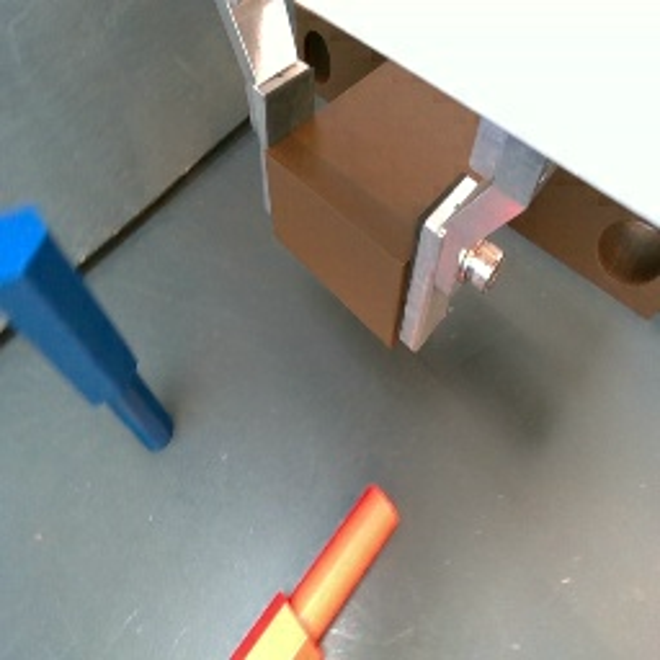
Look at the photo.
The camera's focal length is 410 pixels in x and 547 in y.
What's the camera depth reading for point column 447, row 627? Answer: About 15.0cm
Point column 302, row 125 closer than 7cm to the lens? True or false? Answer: False
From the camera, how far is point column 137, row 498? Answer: About 17.9cm
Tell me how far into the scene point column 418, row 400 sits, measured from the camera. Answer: About 18.8cm
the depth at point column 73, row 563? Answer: About 17.0cm
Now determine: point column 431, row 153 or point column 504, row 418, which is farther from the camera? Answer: Point column 504, row 418
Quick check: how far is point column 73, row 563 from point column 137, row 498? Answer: About 3.1cm
